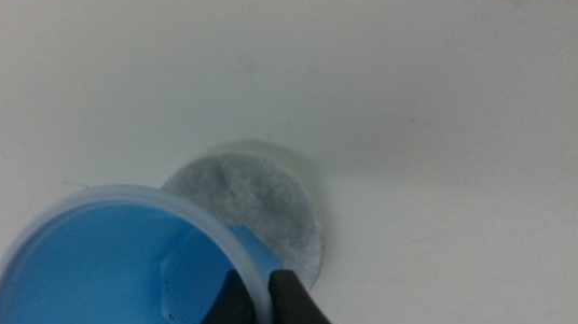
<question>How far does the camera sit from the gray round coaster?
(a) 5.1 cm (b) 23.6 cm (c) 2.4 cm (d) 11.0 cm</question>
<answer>b</answer>
